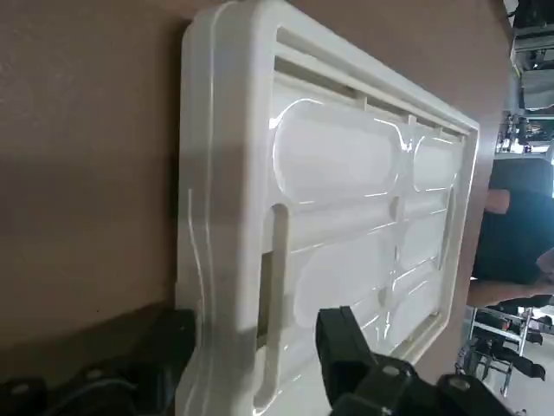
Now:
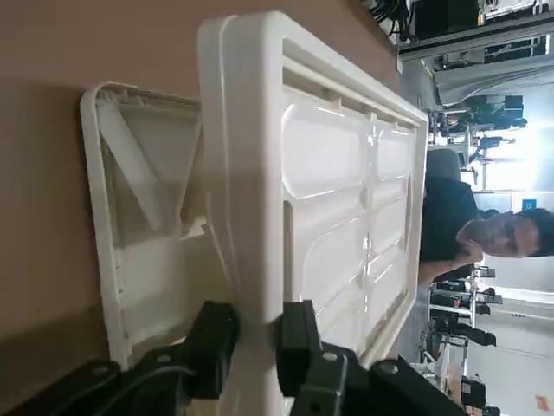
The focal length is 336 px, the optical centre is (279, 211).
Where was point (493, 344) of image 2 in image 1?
[541, 377]
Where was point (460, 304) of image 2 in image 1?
[508, 327]
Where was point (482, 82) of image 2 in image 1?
out of view
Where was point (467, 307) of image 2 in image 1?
[517, 332]
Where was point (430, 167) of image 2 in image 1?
[513, 179]
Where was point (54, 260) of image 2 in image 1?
[122, 250]
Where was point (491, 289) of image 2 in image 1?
[547, 318]
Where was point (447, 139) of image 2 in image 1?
[523, 147]
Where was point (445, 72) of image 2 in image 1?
[535, 72]
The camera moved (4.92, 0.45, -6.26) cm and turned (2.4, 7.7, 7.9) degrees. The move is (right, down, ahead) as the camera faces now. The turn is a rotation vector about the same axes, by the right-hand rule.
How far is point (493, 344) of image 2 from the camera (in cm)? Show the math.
In image 1: (541, 377)
Lens distortion: small
Without the rotation = (541, 377) rotated by (-2.4, -7.7, -7.9) degrees = (498, 346)
Parallax in x = 498 - 493 = 5 px, too small to triangulate
Depth by eye ≈ 563.5 cm
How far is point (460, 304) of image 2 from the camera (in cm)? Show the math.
In image 1: (508, 327)
Lens distortion: small
Without the rotation = (508, 327) rotated by (-2.4, -7.7, -7.9) degrees = (463, 305)
Parallax in x = 463 - 460 = 3 px, too small to triangulate
Depth by eye ≈ 618.6 cm
